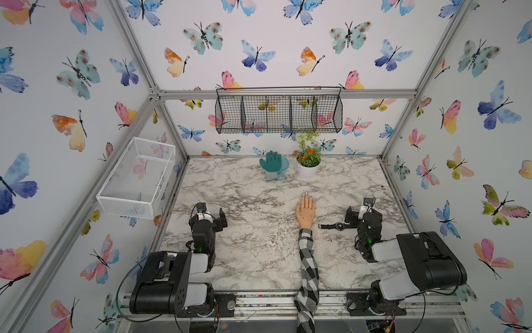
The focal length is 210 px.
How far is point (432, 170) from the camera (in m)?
0.89
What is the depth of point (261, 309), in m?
0.75
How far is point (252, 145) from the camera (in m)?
1.22
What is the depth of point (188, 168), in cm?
118.5
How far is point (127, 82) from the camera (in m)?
0.81
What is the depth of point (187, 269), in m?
0.48
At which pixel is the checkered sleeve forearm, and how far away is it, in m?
(306, 299), 0.706 m
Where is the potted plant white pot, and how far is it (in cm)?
(308, 161), 102.7 cm
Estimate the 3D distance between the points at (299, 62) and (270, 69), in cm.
12.4
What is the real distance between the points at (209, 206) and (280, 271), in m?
0.46
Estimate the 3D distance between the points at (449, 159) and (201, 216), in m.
0.96
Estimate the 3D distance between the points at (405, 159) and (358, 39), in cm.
64.0
